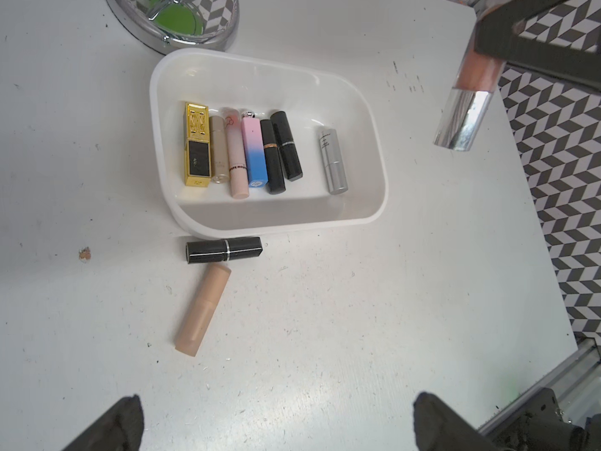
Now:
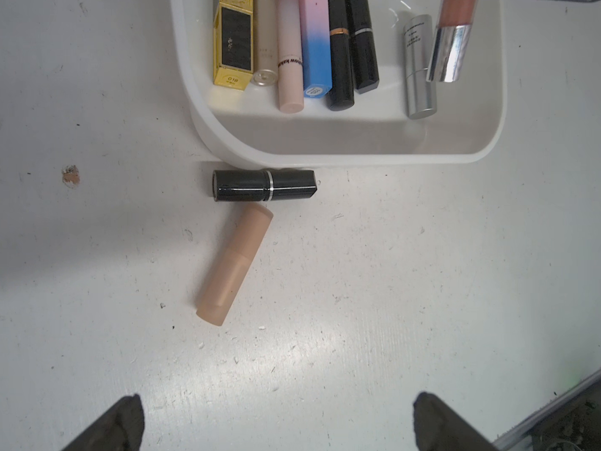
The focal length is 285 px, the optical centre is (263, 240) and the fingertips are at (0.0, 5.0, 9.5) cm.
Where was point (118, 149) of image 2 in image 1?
[118, 233]
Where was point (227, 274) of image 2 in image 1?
[198, 316]
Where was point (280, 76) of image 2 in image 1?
[231, 176]
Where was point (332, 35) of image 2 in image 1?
[266, 148]
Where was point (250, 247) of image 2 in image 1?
[215, 295]
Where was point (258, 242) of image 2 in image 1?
[221, 291]
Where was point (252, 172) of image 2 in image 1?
[214, 241]
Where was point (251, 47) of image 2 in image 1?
[209, 161]
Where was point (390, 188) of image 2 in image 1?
[322, 244]
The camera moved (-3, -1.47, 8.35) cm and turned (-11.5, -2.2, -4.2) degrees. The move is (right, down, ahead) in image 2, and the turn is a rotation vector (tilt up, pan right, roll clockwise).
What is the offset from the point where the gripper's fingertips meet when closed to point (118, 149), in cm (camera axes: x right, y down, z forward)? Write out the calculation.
Same point in image 1: (118, 233)
Lens distortion: small, but non-square pixels can throw off triangulation
Depth by eye ≈ 19.2 cm
Right of the camera ≈ -9.9 cm
Down from the camera ≈ -5.8 cm
From the fingertips = (right, down, depth) - fingertips = (-9.9, -5.8, 19.2) - (0.0, 5.0, 9.5) = (-9.9, -10.8, 9.7) cm
Between the fingers? no
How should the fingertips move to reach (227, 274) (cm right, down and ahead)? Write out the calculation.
Same point in image 1: (198, 316)
Lens distortion: small, but non-square pixels can throw off triangulation
Depth by eye ≈ 20.7 cm
Right of the camera ≈ -2.6 cm
Down from the camera ≈ 2.3 cm
From the fingertips = (right, down, depth) - fingertips = (-2.6, 2.3, 20.7) - (0.0, 5.0, 9.5) = (-2.6, -2.7, 11.2) cm
Between the fingers? no
